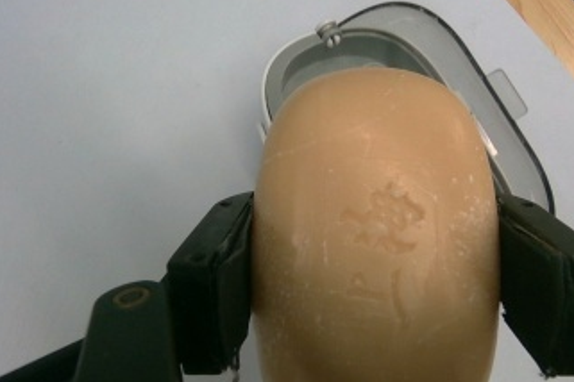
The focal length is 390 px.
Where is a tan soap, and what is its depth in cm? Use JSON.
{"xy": [378, 277], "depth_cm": 7.3}
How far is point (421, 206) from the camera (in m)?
0.076
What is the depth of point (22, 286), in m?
0.169
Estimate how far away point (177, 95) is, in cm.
19.4
